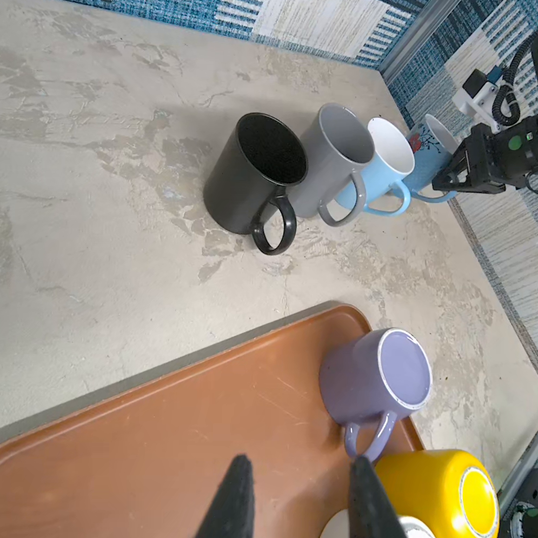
- To find the purple mug at (375, 373) in the image after spotting the black mug at (231, 203), should I look right or left?
- right
- To separate the black mug at (231, 203) from the gripper, is it good advice to move the black mug at (231, 203) toward the camera image's right?
- no
- After a vertical cut through the gripper's center, which piece, left or right, should I keep to hold on to the grey mug at (343, 128)?
- right
